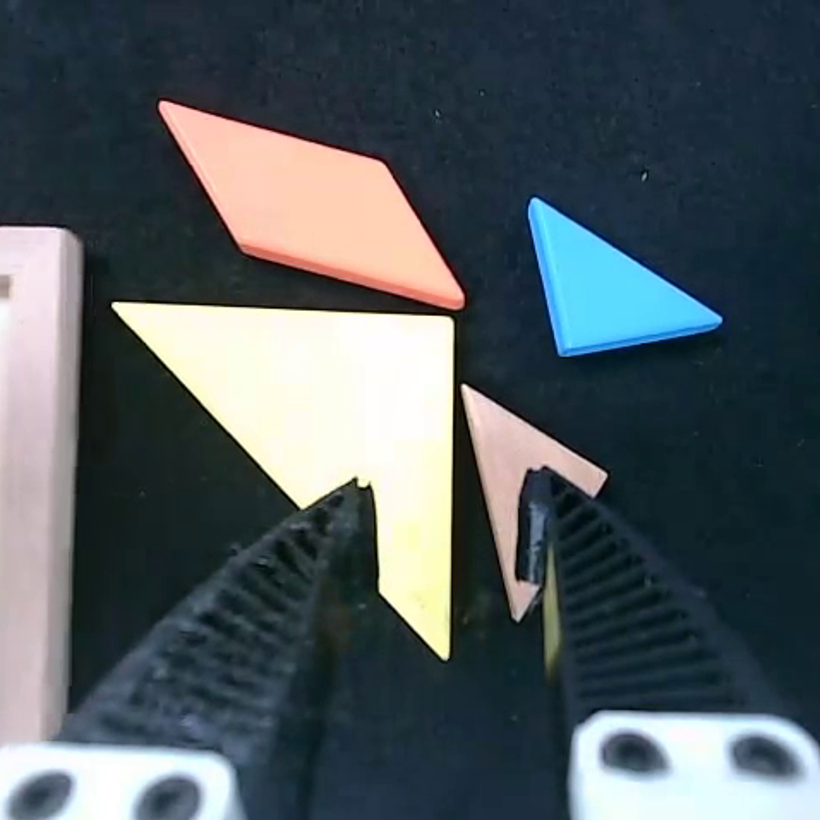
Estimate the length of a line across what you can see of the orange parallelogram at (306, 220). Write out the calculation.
Physical span ≈ 2.8 cm
Opposite edges: (294, 266), (327, 146)
Apparent span = √((327 − 294)² + (266 − 146)²) = 124 px
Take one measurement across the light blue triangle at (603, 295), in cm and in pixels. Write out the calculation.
Physical span ≈ 2.5 cm
Opposite edges: (565, 355), (628, 257)
Apparent span = √((628 − 565)² + (355 − 257)²) = 117 px
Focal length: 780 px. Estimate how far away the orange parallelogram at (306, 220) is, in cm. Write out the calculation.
Distance = focal length × physical span ÷ apparent span = 780 × 2.8 ÷ 124 = 17.6 cm
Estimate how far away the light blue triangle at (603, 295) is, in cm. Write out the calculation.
Distance = focal length × physical span ÷ apparent span = 780 × 2.5 ÷ 117 = 16.7 cm
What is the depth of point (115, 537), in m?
0.16
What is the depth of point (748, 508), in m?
0.17
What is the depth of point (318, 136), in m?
0.17
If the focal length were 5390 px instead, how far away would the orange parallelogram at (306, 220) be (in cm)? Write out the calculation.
Distance = focal length × physical span ÷ apparent span = 5390 × 2.8 ÷ 124 = 121.7 cm
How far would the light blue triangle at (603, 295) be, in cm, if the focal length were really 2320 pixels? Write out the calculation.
Distance = focal length × physical span ÷ apparent span = 2320 × 2.5 ÷ 117 = 49.6 cm
